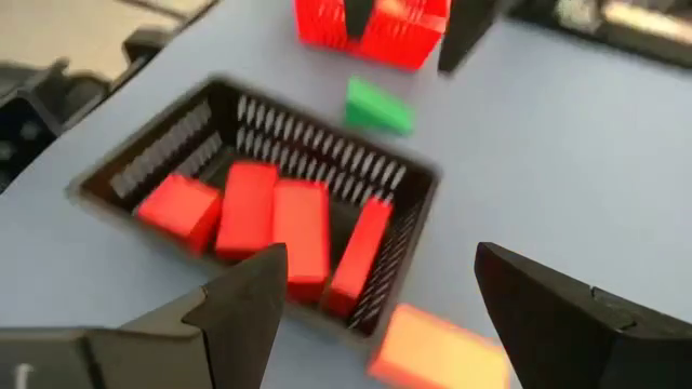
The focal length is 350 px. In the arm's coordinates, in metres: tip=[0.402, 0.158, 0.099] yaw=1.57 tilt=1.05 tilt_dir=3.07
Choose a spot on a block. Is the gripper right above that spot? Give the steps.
Block: at (344, 291)
Going straight down, the gripper lands at: (343, 347)
Gap right in the picture ≈ -0.003 m
Gap up in the picture ≈ 0.017 m
Picture right, in the arm's axes = (cos(yaw), sin(yaw)) = (cos(1.57), sin(1.57)) = (0.001, 1.000)
Picture up, in the arm's axes = (-sin(yaw), cos(yaw)) = (-1.000, 0.001)
Move = gap right * picture right + gap up * picture up = -0.003 * (0.001, 1.000) + 0.017 * (-1.000, 0.001) = (-0.017, -0.003) m
New position = tip + move = (0.402, 0.158) + (-0.017, -0.003) = (0.385, 0.155) m
Length of the move = sqrt((-0.017)^2 + (-0.003)^2) = 0.017 m
Lined up (within 0.02 m)? 0.017 < 0.02, so yes
